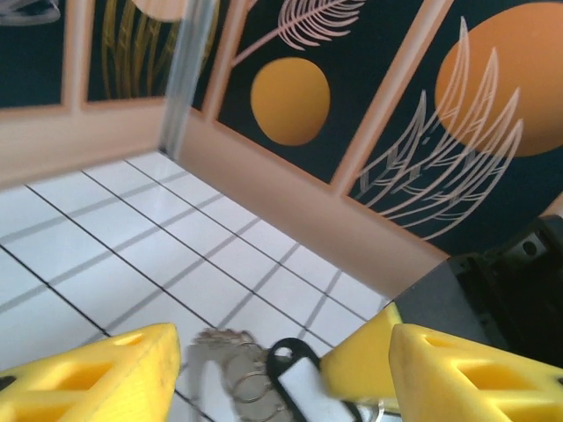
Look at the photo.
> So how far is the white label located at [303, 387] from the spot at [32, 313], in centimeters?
40.2 cm
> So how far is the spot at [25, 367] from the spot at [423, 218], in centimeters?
69.4 cm
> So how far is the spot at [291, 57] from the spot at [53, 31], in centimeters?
40.3 cm
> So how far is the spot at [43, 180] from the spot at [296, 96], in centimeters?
48.9 cm
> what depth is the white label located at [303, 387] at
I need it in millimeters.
136 mm
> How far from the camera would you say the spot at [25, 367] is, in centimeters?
6.9 cm
